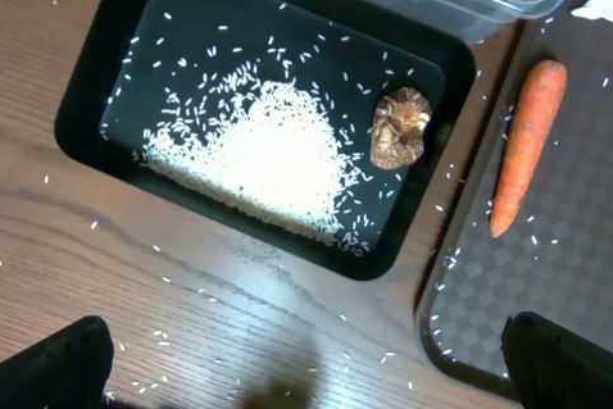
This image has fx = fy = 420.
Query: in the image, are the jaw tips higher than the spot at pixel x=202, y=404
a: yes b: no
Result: a
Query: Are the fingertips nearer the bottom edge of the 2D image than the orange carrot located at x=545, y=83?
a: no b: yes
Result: b
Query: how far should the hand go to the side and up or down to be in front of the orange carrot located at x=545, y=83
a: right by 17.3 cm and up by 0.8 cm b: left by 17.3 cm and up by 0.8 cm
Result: a
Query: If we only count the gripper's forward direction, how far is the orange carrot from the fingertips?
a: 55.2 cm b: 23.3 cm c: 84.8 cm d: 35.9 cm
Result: b
